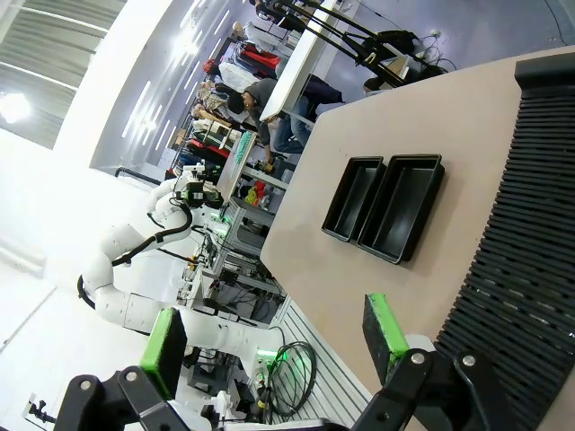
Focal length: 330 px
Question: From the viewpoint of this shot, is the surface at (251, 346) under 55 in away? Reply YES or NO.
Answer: YES

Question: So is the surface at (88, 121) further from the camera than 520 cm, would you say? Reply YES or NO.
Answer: NO

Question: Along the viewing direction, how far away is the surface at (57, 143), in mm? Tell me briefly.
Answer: The distance between the lens and the surface at (57, 143) is 3324 mm.

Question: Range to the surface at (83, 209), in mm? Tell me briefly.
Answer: The surface at (83, 209) sits 3597 mm from the camera.

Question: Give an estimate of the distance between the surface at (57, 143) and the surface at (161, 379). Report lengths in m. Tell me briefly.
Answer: The straight-line distance between the surface at (57, 143) and the surface at (161, 379) is 4.479 m.

